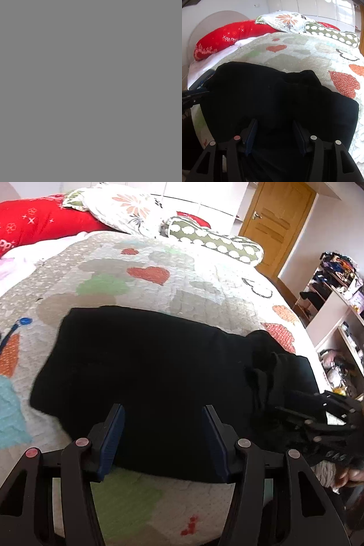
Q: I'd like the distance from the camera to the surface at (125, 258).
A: The surface at (125, 258) sits about 14.2 inches away.
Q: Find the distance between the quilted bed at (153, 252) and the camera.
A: Maybe 15.9 inches.
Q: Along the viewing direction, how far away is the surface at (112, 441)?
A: About 3.2 inches.
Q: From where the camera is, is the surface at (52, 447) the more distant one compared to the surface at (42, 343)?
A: No.
